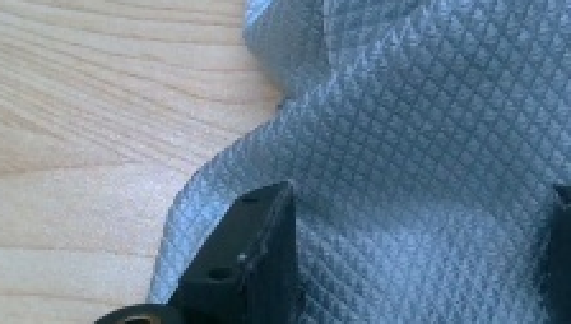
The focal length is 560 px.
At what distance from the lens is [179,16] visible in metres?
0.160

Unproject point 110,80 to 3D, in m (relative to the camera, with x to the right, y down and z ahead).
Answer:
(-0.042, -0.020, 0.149)

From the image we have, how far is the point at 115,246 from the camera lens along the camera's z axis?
123 mm

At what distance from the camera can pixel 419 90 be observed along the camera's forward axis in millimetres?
95

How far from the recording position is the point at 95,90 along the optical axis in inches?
5.83

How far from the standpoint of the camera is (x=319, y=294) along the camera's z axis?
95 mm

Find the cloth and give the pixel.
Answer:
(452,162)

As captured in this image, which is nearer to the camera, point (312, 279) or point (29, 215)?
point (312, 279)

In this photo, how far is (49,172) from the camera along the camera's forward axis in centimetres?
13.6

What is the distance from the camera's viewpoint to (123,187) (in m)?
0.131

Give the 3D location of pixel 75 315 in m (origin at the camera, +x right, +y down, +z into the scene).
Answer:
(-0.041, 0.031, 0.116)

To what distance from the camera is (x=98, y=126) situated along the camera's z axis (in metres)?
0.142

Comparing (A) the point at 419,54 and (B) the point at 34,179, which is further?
(B) the point at 34,179

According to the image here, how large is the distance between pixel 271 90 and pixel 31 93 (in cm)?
5.9

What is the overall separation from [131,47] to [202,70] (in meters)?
0.021

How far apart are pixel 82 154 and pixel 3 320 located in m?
0.040

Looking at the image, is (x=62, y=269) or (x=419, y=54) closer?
(x=419, y=54)
